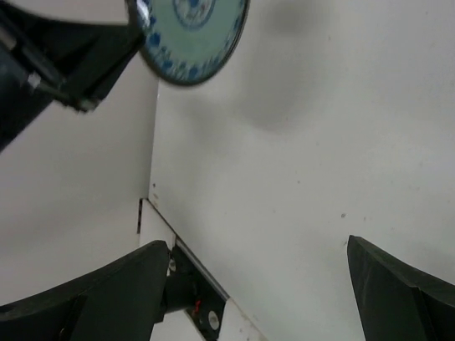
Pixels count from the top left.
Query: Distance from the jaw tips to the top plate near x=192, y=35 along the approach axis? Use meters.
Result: 0.183 meters ahead.
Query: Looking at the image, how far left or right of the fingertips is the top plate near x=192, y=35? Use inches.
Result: About 2.1 inches to the left.
